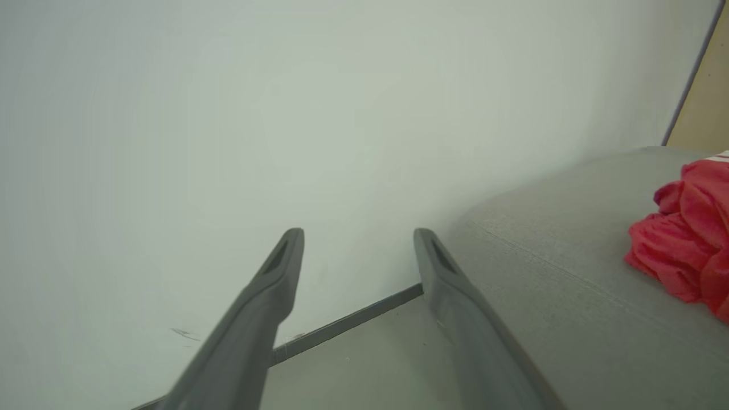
[request] Of the two, the point at [584, 213] and the point at [496, 89], which one is farther back?
[reply] the point at [496, 89]
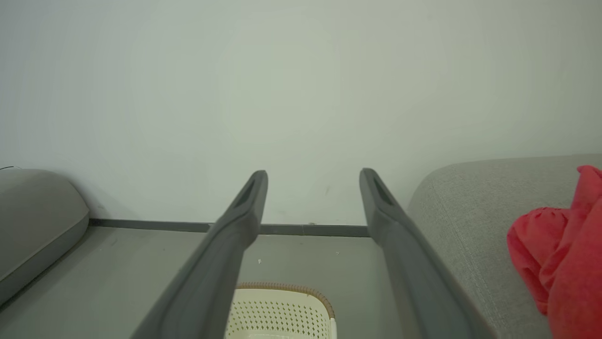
[request] Of the two, the point at [348, 107] and the point at [149, 201], which one is farther back?
[reply] the point at [149, 201]
